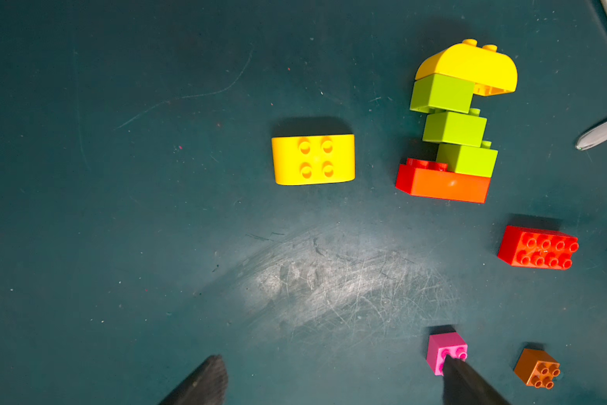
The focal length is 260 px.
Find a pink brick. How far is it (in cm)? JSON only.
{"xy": [445, 344], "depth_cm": 26.2}
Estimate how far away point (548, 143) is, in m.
0.239
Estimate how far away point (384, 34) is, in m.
0.192
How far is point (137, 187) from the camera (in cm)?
19.2
